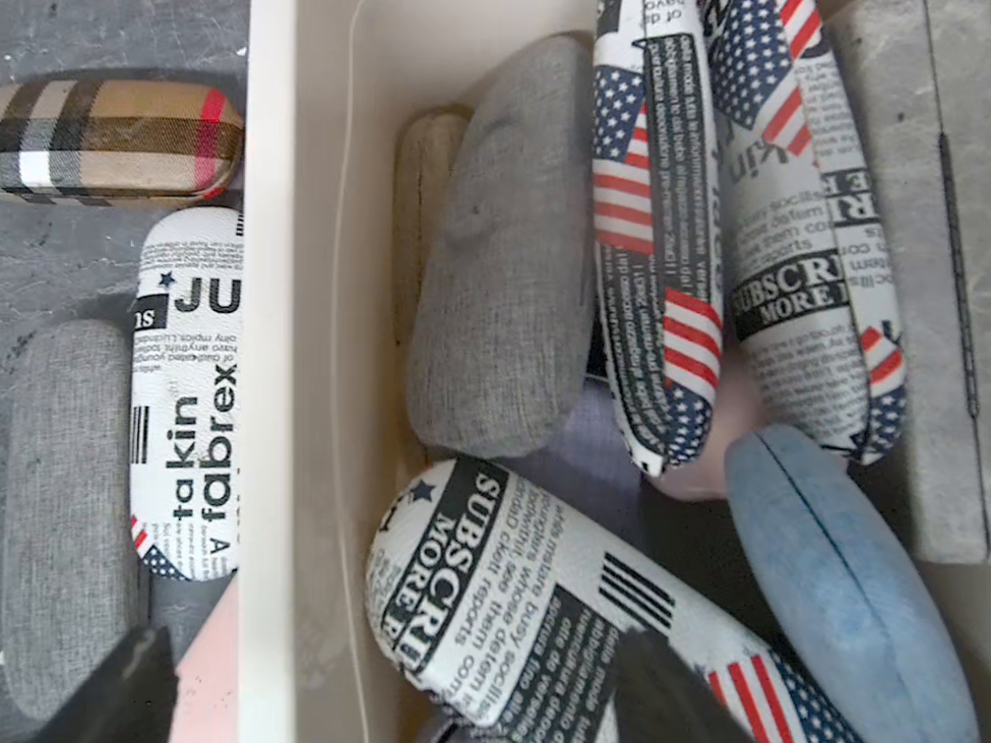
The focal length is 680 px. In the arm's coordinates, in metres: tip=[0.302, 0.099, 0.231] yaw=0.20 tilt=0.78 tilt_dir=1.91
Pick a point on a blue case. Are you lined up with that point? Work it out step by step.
Blue case: pixel (838, 610)
Where the gripper would land, going straight down: (451, 591)
Gap right in the picture ~ 0.091 m
Gap up in the picture ~ -0.001 m
Picture right, in the arm's axes = (cos(yaw), sin(yaw)) = (cos(0.20), sin(0.20)) = (0.980, 0.199)
Picture up, in the arm's axes = (-sin(yaw), cos(yaw)) = (-0.199, 0.980)
Move = gap right * picture right + gap up * picture up = 0.091 * (0.980, 0.199) + (-0.001) * (-0.199, 0.980) = (0.089, 0.017) m
Goal = tip + move = (0.302, 0.099) + (0.089, 0.017) = (0.391, 0.116) m
Length of the move = sqrt(0.089**2 + 0.017**2) = 0.091 m
Lined up (within 0.02 m)? 0.091 >= 0.02, so no
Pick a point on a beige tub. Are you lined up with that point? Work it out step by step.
Beige tub: pixel (284, 187)
Where the gripper would land, going straight down: (451, 591)
Gap right in the picture ~ -0.037 m
Gap up in the picture ~ 0.089 m
Picture right, in the arm's axes = (cos(yaw), sin(yaw)) = (cos(0.20), sin(0.20)) = (0.980, 0.199)
Picture up, in the arm's axes = (-sin(yaw), cos(yaw)) = (-0.199, 0.980)
Move = gap right * picture right + gap up * picture up = -0.037 * (0.980, 0.199) + 0.089 * (-0.199, 0.980) = (-0.054, 0.080) m
Goal = tip + move = (0.302, 0.099) + (-0.054, 0.080) = (0.248, 0.179) m
Length of the move = sqrt((-0.054)**2 + 0.080**2) = 0.097 m
Lined up (within 0.02 m)? 0.097 >= 0.02, so no
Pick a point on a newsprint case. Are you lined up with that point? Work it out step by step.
Newsprint case: pixel (543, 631)
Where the gripper would land, going straight down: (451, 591)
Gap right in the picture ~ 0.023 m
Gap up in the picture ~ -0.009 m
Picture right, in the arm's axes = (cos(yaw), sin(yaw)) = (cos(0.20), sin(0.20)) = (0.980, 0.199)
Picture up, in the arm's axes = (-sin(yaw), cos(yaw)) = (-0.199, 0.980)
Move = gap right * picture right + gap up * picture up = 0.023 * (0.980, 0.199) + (-0.009) * (-0.199, 0.980) = (0.024, -0.004) m
Goal = tip + move = (0.302, 0.099) + (0.024, -0.004) = (0.326, 0.095) m
Length of the move = sqrt(0.024**2 + (-0.004)**2) = 0.024 m
Lined up (within 0.02 m)? 0.024 >= 0.02, so no
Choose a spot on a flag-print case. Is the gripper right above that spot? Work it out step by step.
Flag-print case: pixel (653, 208)
Where the gripper would land, going straight down: (451, 591)
Gap right in the picture ~ 0.061 m
Gap up in the picture ~ 0.099 m
Picture right, in the arm's axes = (cos(yaw), sin(yaw)) = (cos(0.20), sin(0.20)) = (0.980, 0.199)
Picture up, in the arm's axes = (-sin(yaw), cos(yaw)) = (-0.199, 0.980)
Move = gap right * picture right + gap up * picture up = 0.061 * (0.980, 0.199) + 0.099 * (-0.199, 0.980) = (0.040, 0.109) m
Goal = tip + move = (0.302, 0.099) + (0.040, 0.109) = (0.342, 0.208) m
Length of the move = sqrt(0.040**2 + 0.109**2) = 0.116 m
Lined up (within 0.02 m)? 0.116 >= 0.02, so no
